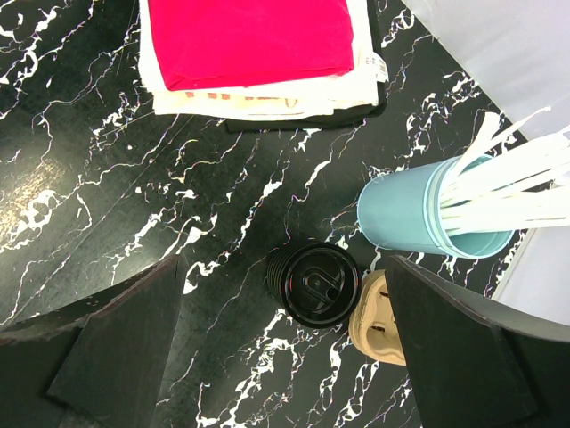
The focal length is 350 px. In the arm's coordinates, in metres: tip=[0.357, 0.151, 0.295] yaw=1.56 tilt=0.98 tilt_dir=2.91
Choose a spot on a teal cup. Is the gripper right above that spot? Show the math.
Teal cup: at (398, 202)
Spot straight below the gripper: (214, 250)
Error right in the image ≈ 0.193 m
Error up in the image ≈ 0.052 m
Image right, in the arm's axes = (cos(yaw), sin(yaw)) = (cos(1.56), sin(1.56)) = (0.011, 1.000)
Image up, in the arm's axes = (-sin(yaw), cos(yaw)) = (-1.000, 0.011)
Move = error right × image right + error up × image up = 0.193 × (0.011, 1.000) + 0.052 × (-1.000, 0.011) = (-0.050, 0.194) m
Target = tip + move = (0.357, 0.151) + (-0.050, 0.194) = (0.307, 0.345) m
Length of the move = √((-0.050)² + 0.194²) = 0.200 m
Lined up (within 0.02 m)? 0.200 ≥ 0.02, so no
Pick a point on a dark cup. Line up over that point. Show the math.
Dark cup: at (313, 278)
Spot straight below the gripper: (214, 250)
Error right in the image ≈ 0.098 m
Error up in the image ≈ -0.031 m
Image right, in the arm's axes = (cos(yaw), sin(yaw)) = (cos(1.56), sin(1.56)) = (0.011, 1.000)
Image up, in the arm's axes = (-sin(yaw), cos(yaw)) = (-1.000, 0.011)
Move = error right × image right + error up × image up = 0.098 × (0.011, 1.000) + (-0.031) × (-1.000, 0.011) = (0.032, 0.098) m
Target = tip + move = (0.357, 0.151) + (0.032, 0.098) = (0.389, 0.249) m
Length of the move = √(0.032² + 0.098²) = 0.103 m
Already lined up (within 0.02 m)? 0.103 ≥ 0.02, so no
